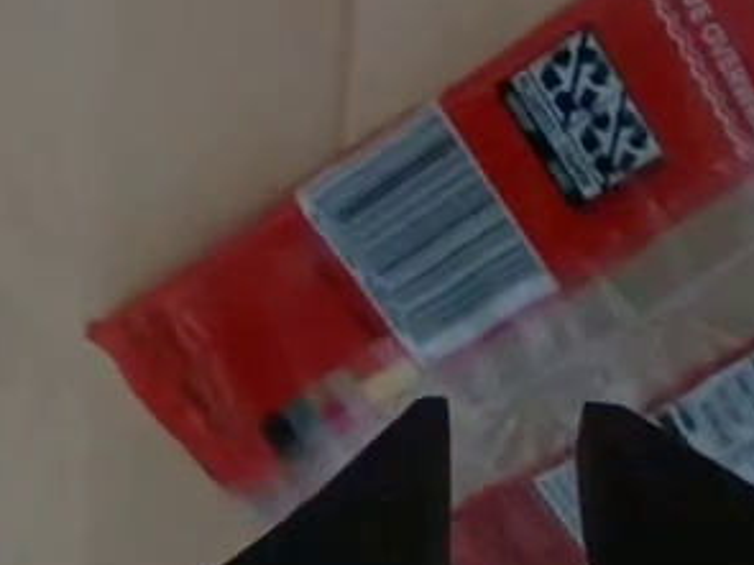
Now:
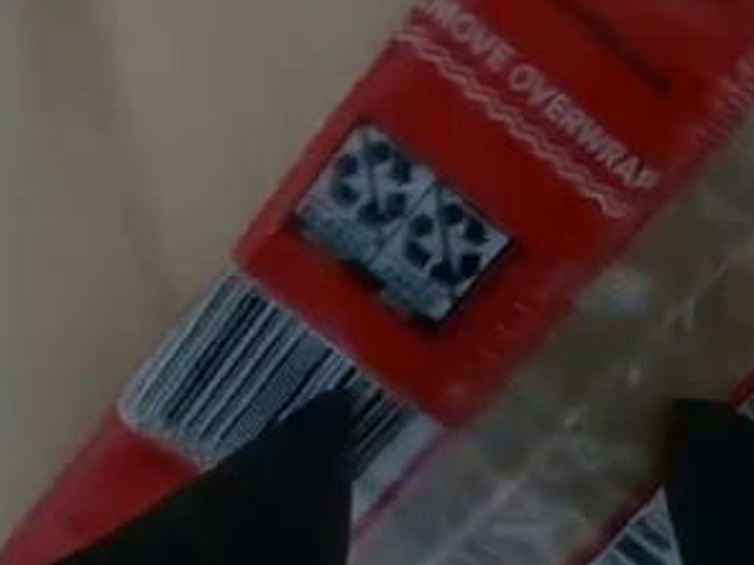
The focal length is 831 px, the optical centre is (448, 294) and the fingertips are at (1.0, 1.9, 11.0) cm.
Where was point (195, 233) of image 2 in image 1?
[382, 77]
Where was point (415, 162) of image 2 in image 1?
[612, 71]
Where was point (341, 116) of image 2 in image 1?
[566, 17]
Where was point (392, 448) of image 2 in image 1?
[509, 295]
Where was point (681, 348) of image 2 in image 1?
out of view
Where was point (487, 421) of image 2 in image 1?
[595, 291]
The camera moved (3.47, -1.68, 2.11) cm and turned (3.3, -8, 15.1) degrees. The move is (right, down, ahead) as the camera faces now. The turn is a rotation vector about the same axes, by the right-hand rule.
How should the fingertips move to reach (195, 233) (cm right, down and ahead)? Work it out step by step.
Match in image 1: (382, 77)
Lens distortion: small
Corrected for the turn = (382, 77) rotated by (-3.3, 8, -15.1) degrees = (450, 137)
Parallax in x = 450 − 195 = 255 px
Pixels from centre = 450 − 448 = 2 px
Depth = (focal length × move right − pixels from centre × move ahead) / parallax = (831 × 3.47 − 2 × 2.11) / 255 = (2883.57 − 4.22) / 255 = 2879.35 / 255 = 11.3 cm
Right of the camera = (x − centre x) × depth / focal length = (195 − 448) × 11.3 / 831 = -3.4 cm
Down from the camera = (y − centre y) × depth / focal length = (233 − 294) × 11.3 / 831 = -0.8 cm
Offset = (right, down, depth) − fingertips = (-3.4, -0.8, 11.3) − (1.0, 1.9, 11.0) = (-4.4, -2.7, 0.3) cm
If I closed now, would that point be between the fingertips? no
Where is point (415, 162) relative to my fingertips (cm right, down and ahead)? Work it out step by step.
Match in image 1: (612, 71)
Lens distortion: small
Corrected for the turn = (612, 71) rotated by (-3.3, 8, -15.1) degrees = (672, 64)
Parallax in x = 672 − 415 = 257 px
Pixels from centre = 672 − 448 = 224 px
Depth = (focal length × move right − pixels from centre × move ahead) / parallax = (831 × 3.47 − 224 × 2.11) / 257 = (2883.57 − 472.64) / 257 = 2410.93 / 257 = 9.4 cm
Right of the camera = (x − centre x) × depth / focal length = (415 − 448) × 9.4 / 831 = -0.4 cm
Down from the camera = (y − centre y) × depth / focal length = (162 − 294) × 9.4 / 831 = -1.5 cm
Offset = (right, down, depth) − fingertips = (-0.4, -1.5, 9.4) − (1.0, 1.9, 11.0) = (-1.4, -3.4, -1.6) cm
If I closed now, would that point be between the fingertips? no
